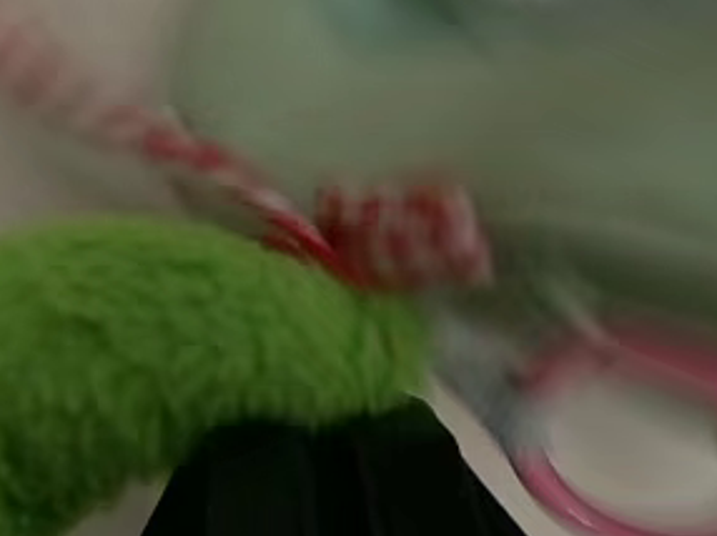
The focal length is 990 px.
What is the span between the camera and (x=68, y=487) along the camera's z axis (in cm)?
8.0

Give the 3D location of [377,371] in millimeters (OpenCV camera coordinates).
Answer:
(1, 8, 80)

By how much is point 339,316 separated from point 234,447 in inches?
0.55

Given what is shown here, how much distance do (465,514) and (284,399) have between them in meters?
0.016

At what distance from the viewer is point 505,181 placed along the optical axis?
3.34 inches

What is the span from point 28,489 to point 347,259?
1.31 inches

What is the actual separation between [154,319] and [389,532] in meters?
0.024

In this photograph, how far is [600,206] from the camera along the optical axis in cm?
8.1

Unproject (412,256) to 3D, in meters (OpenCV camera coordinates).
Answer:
(0.004, -0.001, 0.084)

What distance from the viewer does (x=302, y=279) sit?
0.080m

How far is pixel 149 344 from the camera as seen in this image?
3.00 inches

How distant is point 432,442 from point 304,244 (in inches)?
0.85

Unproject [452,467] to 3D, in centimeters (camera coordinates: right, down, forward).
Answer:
(0.7, 1.5, 7.6)

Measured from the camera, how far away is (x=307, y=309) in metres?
0.079

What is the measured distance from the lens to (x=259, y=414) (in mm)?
76

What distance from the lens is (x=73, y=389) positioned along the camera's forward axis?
7.6cm

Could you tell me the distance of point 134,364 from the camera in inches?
2.99
